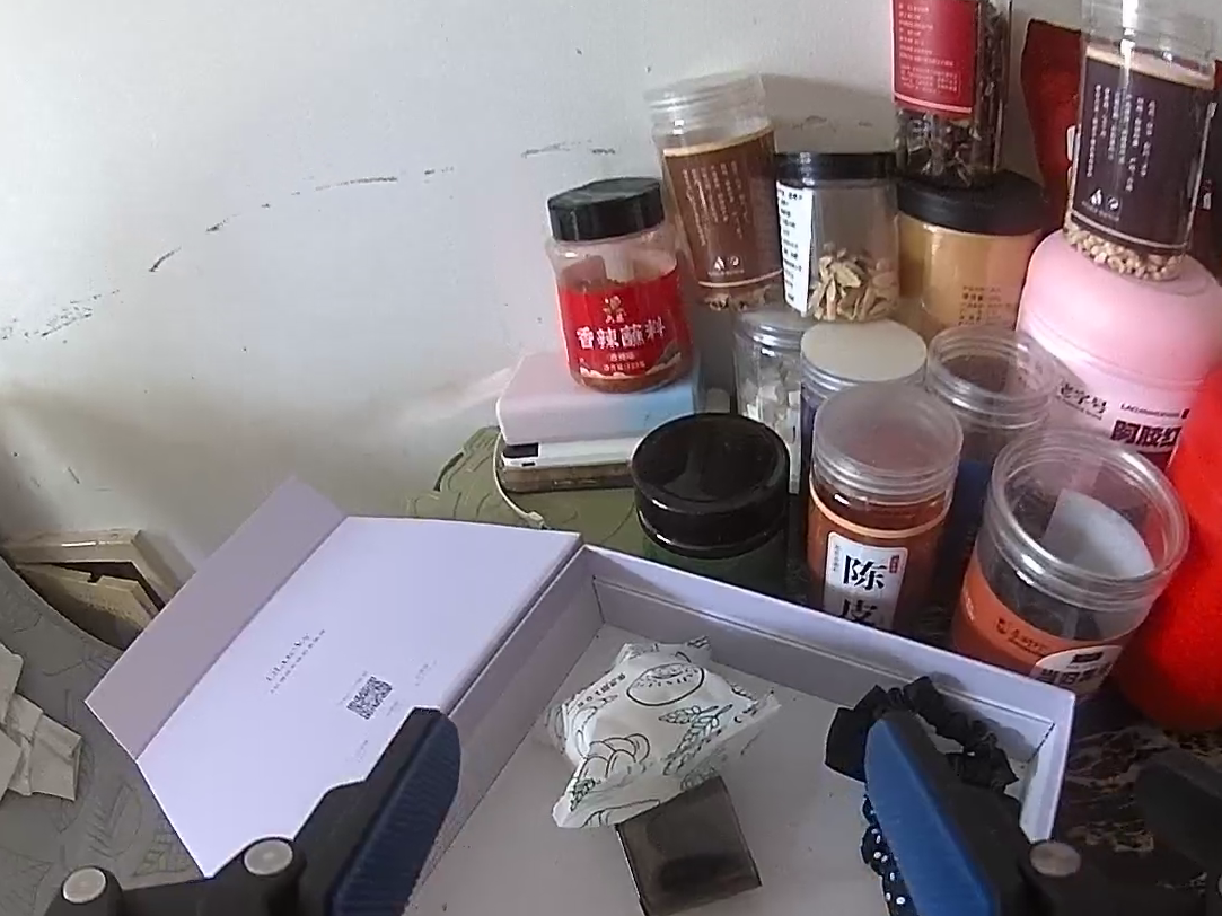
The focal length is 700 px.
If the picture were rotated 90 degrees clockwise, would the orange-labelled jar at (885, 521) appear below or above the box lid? below
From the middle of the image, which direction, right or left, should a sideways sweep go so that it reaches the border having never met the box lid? right
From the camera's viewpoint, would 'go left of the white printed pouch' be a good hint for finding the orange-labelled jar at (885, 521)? no
